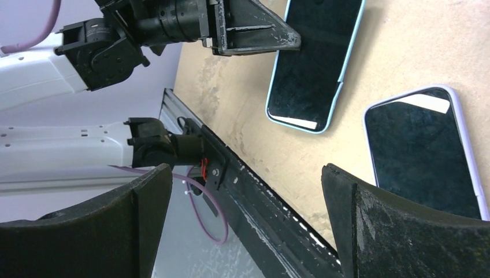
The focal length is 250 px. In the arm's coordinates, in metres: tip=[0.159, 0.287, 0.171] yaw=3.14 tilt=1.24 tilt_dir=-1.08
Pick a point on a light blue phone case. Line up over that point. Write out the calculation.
Light blue phone case: at (344, 66)
Where the gripper would land: (374, 167)
Gap right in the image ≈ -0.022 m
Gap up in the image ≈ 0.103 m
Image right, in the arm's axes = (cos(yaw), sin(yaw)) = (cos(3.14), sin(3.14)) = (-1.000, 0.002)
Image up, in the arm's axes = (-sin(yaw), cos(yaw)) = (-0.002, -1.000)
Move = gap right * image right + gap up * image up = -0.022 * (-1.000, 0.002) + 0.103 * (-0.002, -1.000) = (0.022, -0.103) m
New position = tip + move = (0.159, 0.287) + (0.022, -0.103) = (0.181, 0.184) m
Length of the move = sqrt(0.022^2 + (-0.103)^2) = 0.105 m
Already lined up (within 0.02 m)? 0.105 >= 0.02, so no
